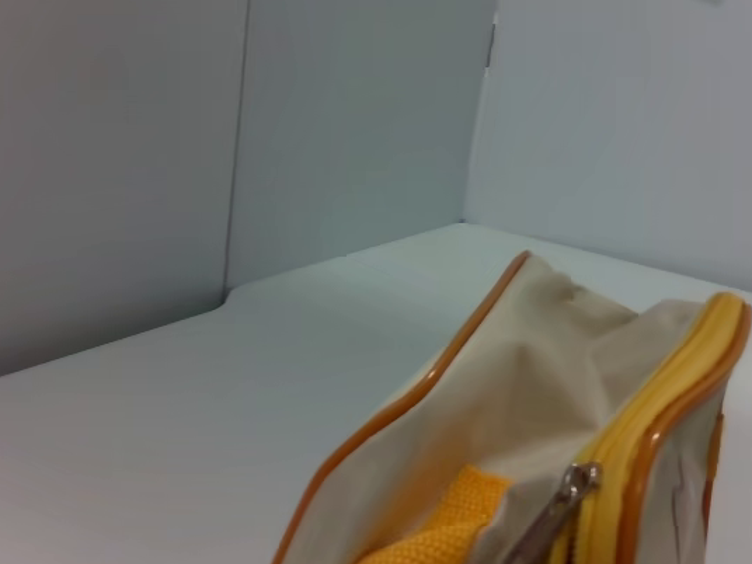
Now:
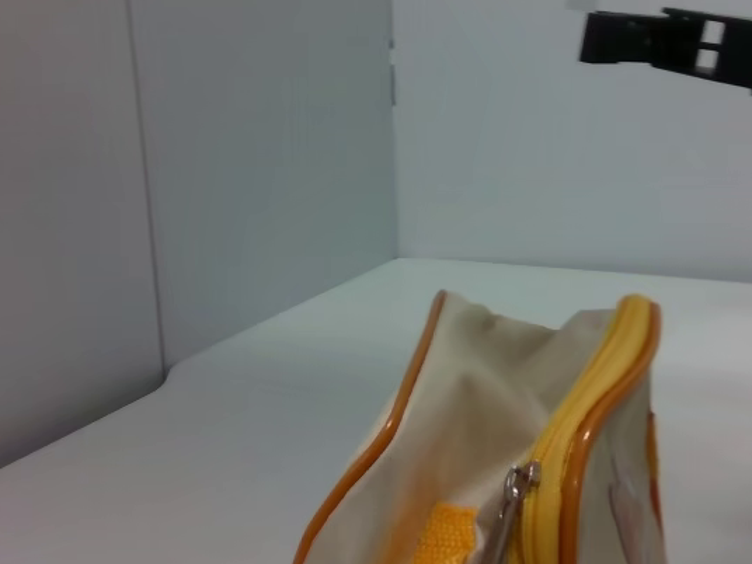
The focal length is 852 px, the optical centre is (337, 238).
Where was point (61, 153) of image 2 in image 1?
[164, 56]
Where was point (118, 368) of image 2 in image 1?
[181, 281]
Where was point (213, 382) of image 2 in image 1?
[271, 312]
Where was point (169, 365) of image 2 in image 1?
[229, 287]
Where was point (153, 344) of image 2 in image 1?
[217, 264]
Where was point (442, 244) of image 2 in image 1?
[508, 217]
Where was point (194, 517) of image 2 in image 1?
[247, 440]
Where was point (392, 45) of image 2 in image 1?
[496, 5]
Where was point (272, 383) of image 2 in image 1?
[330, 324]
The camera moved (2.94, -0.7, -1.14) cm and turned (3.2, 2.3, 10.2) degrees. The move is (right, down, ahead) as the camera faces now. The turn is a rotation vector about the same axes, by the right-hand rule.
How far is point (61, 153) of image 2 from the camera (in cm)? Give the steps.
Same point in image 1: (164, 56)
Lens distortion: small
Corrected for the turn = (164, 56) rotated by (-3.2, -2.3, -10.2) degrees = (105, 140)
Parallax in x = 105 - 61 = 44 px
Pixels from centre = 105 - 337 = -232 px
Depth = (focal length * move right - pixels from centre * move ahead) / parallax = (852 * 2.94 - (-232) * (-1.14)) / 44 = (2504.88 - 264.48) / 44 = 2240.4 / 44 = 50.9 cm
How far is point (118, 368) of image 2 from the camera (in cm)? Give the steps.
Same point in image 1: (181, 281)
Lens distortion: small
Corrected for the turn = (181, 281) rotated by (-3.2, -2.3, -10.2) degrees = (159, 360)
Parallax in x = 159 - 118 = 41 px
Pixels from centre = 159 - 337 = -178 px
Depth = (focal length * move right - pixels from centre * move ahead) / parallax = (852 * 2.94 - (-178) * (-1.14)) / 41 = (2504.88 - 202.92) / 41 = 2301.96 / 41 = 56.1 cm
